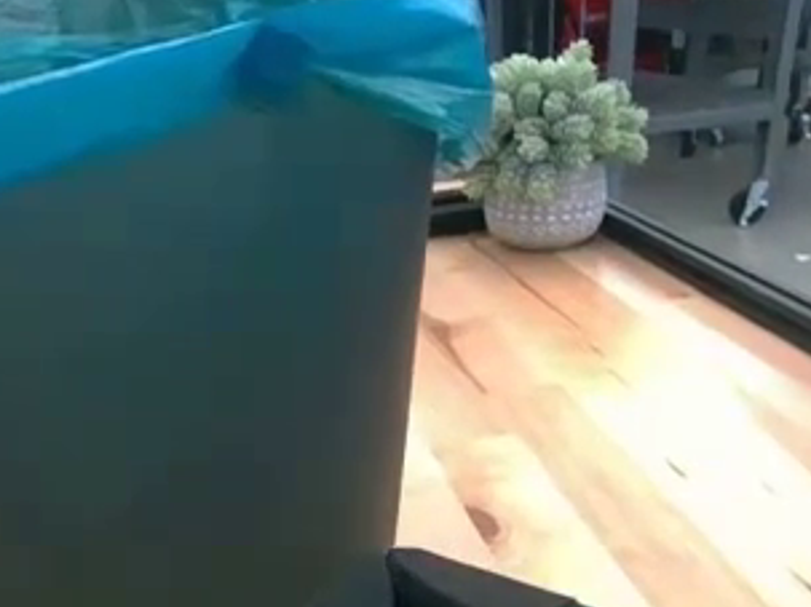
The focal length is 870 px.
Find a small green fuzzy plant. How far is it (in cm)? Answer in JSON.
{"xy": [568, 116], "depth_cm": 62.0}
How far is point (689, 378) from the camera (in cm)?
47.1
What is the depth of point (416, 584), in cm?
9.1
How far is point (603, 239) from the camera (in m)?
0.685
